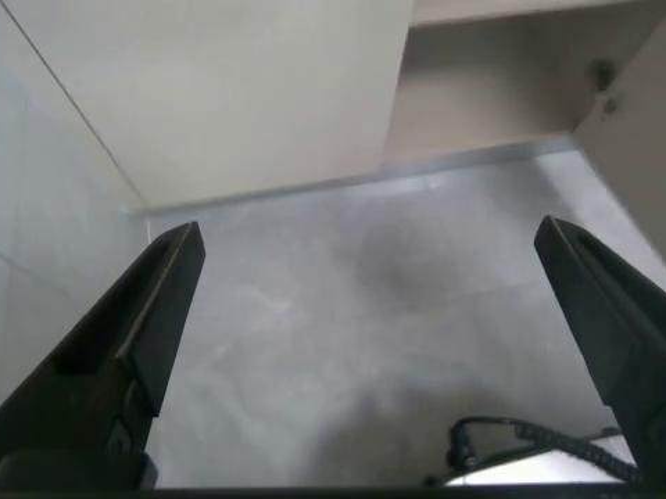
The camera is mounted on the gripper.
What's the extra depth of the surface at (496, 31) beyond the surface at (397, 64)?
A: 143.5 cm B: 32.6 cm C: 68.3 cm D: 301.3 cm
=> B: 32.6 cm
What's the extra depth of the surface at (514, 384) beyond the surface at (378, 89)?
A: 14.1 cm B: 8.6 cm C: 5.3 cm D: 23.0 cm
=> A: 14.1 cm
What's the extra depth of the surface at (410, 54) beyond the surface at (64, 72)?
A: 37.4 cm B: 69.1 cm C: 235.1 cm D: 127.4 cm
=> A: 37.4 cm
